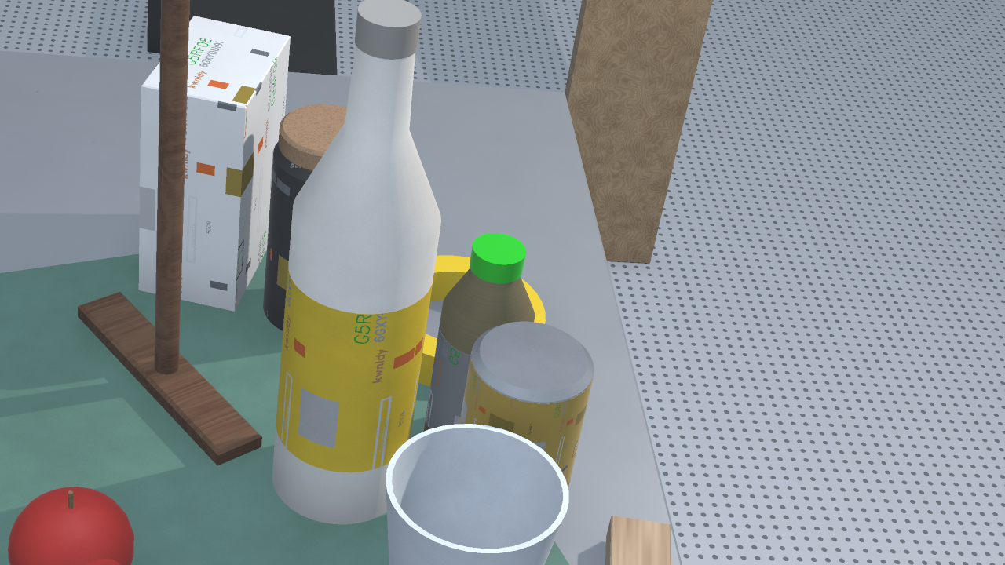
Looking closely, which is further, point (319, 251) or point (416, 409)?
point (416, 409)

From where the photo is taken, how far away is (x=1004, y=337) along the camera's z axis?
2656 mm

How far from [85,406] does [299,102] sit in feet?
1.28

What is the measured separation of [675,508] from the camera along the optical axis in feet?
7.29

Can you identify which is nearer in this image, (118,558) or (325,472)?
(118,558)

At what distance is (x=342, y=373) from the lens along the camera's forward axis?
850 millimetres

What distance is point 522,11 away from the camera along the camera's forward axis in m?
3.35

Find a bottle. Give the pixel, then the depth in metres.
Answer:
(357, 289), 0.817 metres

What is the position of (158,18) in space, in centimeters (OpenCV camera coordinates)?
(-62.3, -47.9, 296.2)

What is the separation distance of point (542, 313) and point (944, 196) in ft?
6.86

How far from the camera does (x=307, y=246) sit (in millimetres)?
817

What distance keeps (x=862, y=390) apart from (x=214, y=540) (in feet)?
5.74

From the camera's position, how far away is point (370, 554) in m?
0.90

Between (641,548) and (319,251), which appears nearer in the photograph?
(319,251)

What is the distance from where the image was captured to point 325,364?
84.9 centimetres

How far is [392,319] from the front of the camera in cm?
83.5

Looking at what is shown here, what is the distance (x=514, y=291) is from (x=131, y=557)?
0.25 metres

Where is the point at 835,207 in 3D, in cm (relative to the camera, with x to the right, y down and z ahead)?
(59.1, -13.3, 290.6)
